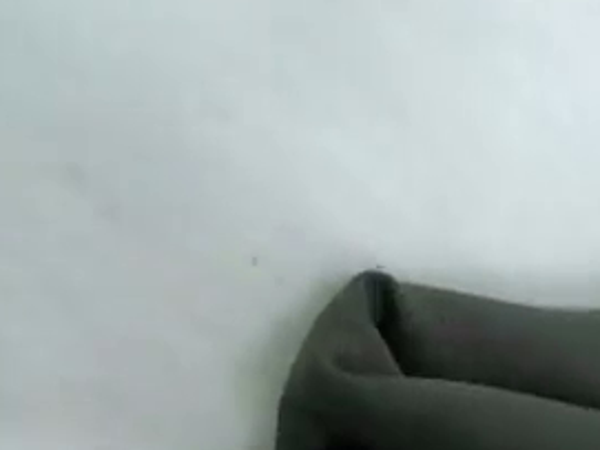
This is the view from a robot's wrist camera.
Measured from the camera, point 109,96 is 12.6cm away.
From the lens, point 222,315 is about 13.0cm away.
The camera is separated from point 145,311 by 13.1cm.
Measured from the camera, point 481,74 is 12.2cm away.
Point 27,36 lies at roughly 12.5cm from the camera.
A string stretched from point 222,315 to point 481,74 would measure 4.4cm.
The depth of point 275,440 is 13.3cm.
